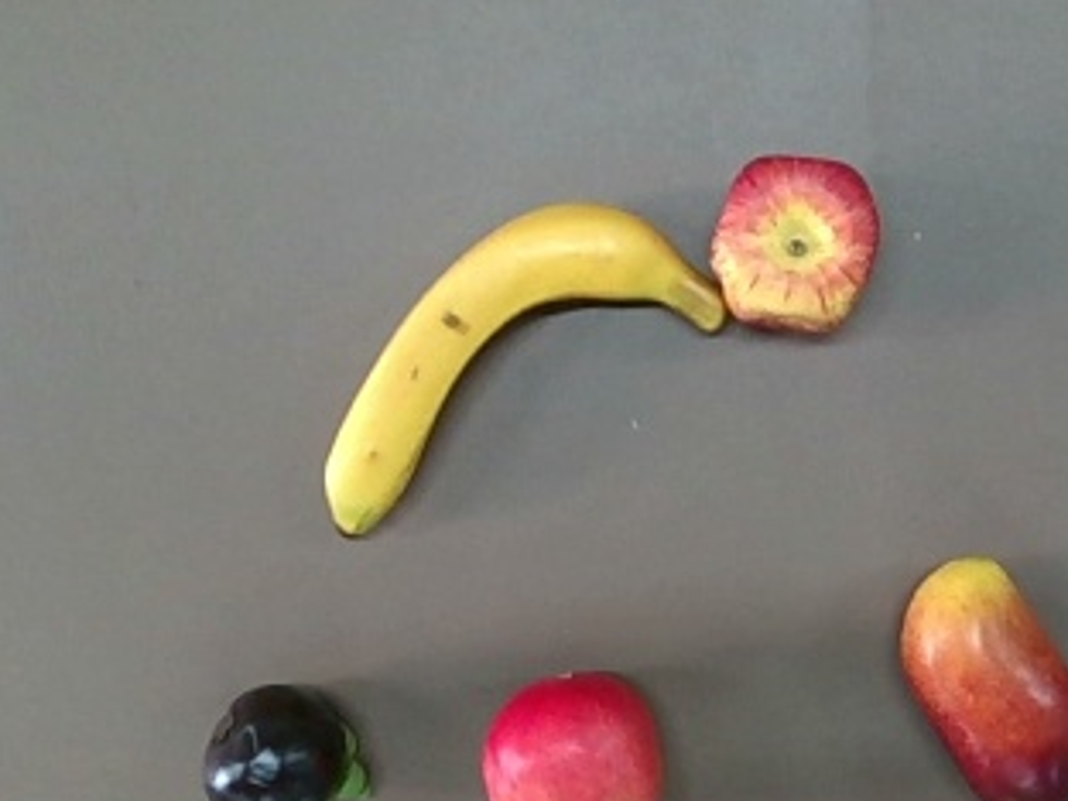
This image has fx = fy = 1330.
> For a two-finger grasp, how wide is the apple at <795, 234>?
The breadth of the apple at <795, 234> is about 61 millimetres.
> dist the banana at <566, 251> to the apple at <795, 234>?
The vector from the banana at <566, 251> to the apple at <795, 234> has a length of 93 millimetres.
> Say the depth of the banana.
The depth at the banana is 527 millimetres.
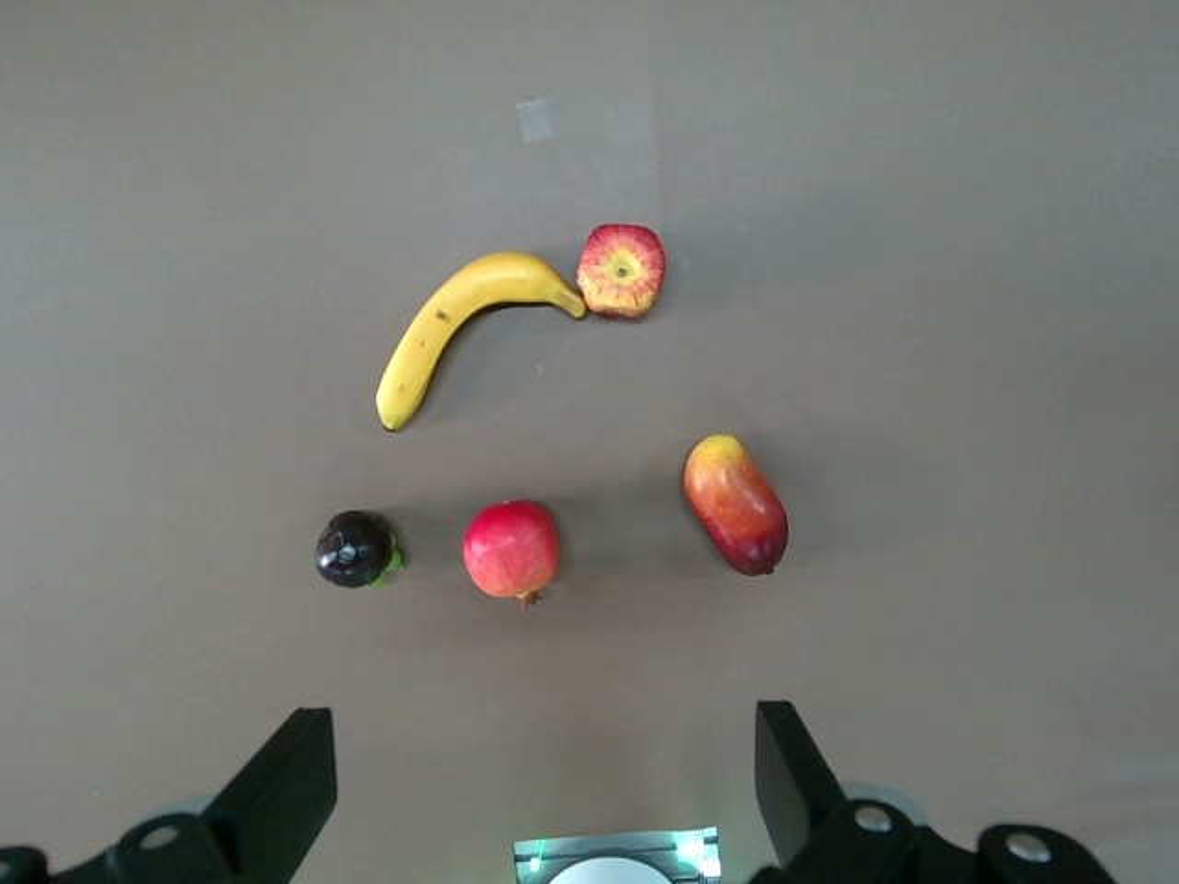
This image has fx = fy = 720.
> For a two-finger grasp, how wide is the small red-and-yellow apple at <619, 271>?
The breadth of the small red-and-yellow apple at <619, 271> is about 61 millimetres.
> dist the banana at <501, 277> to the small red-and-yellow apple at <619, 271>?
The vector from the banana at <501, 277> to the small red-and-yellow apple at <619, 271> has a length of 92 millimetres.
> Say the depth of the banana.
The depth at the banana is 537 millimetres.
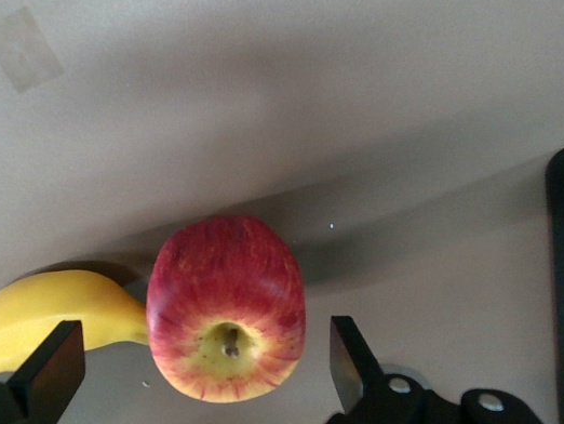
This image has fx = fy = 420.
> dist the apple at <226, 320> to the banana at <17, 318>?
The vector from the apple at <226, 320> to the banana at <17, 318> has a length of 101 millimetres.
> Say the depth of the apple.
The depth at the apple is 151 millimetres.
